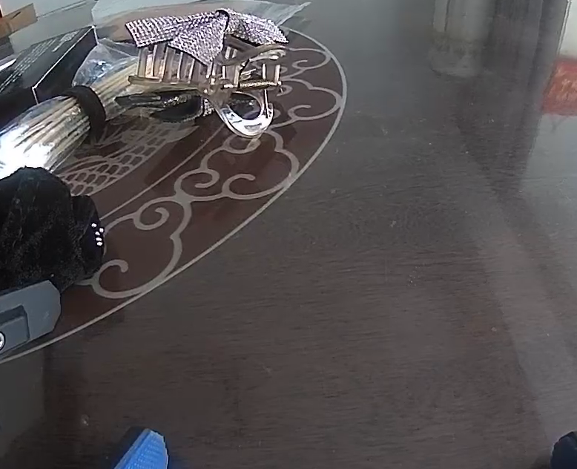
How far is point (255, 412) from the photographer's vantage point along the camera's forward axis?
12.3 centimetres

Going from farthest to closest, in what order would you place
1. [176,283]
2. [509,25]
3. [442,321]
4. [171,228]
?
1. [509,25]
2. [171,228]
3. [176,283]
4. [442,321]

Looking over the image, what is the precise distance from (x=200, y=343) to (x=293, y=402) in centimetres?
3.7

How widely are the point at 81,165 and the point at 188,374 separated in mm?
147

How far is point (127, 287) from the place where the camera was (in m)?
0.16

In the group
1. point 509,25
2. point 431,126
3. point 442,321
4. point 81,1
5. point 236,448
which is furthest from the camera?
point 81,1

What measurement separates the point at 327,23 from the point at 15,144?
0.786 feet

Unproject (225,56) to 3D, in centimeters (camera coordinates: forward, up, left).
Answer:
(20.4, 8.4, 3.1)

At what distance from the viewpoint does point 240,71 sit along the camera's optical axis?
0.20m

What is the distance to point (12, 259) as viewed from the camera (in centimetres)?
14.3

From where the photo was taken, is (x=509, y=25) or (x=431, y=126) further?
(x=509, y=25)

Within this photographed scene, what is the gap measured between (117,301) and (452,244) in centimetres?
12.4

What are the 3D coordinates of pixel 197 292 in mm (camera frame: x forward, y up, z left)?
(157, -19, 32)

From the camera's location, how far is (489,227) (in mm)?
164

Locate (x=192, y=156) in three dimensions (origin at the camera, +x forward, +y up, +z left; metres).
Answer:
(0.216, 0.038, 0.047)

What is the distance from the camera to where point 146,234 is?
18.2 centimetres

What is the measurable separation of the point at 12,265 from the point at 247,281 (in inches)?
3.43

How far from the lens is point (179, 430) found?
0.400 feet

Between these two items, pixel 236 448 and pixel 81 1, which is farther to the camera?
pixel 81 1

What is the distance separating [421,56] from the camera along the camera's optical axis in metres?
0.28

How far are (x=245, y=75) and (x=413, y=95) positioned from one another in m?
0.09

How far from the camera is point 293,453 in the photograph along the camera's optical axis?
0.11m

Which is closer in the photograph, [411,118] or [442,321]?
[442,321]
